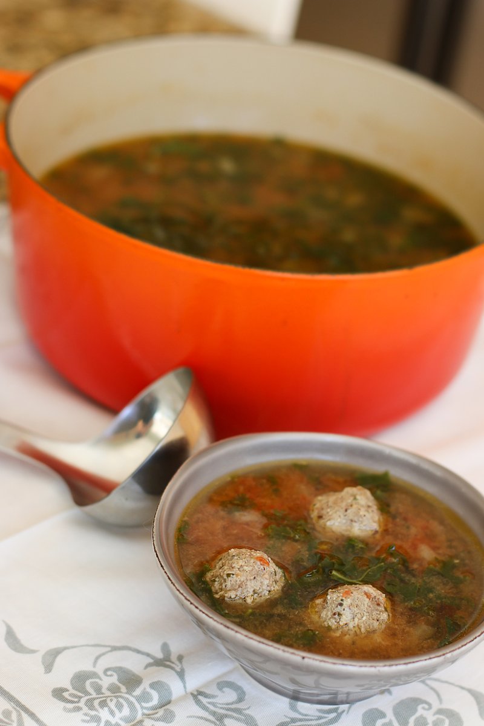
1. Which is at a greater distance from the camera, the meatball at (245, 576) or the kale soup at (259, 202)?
the kale soup
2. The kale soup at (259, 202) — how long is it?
around 24.8 cm
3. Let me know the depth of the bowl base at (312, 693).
around 51.3 cm
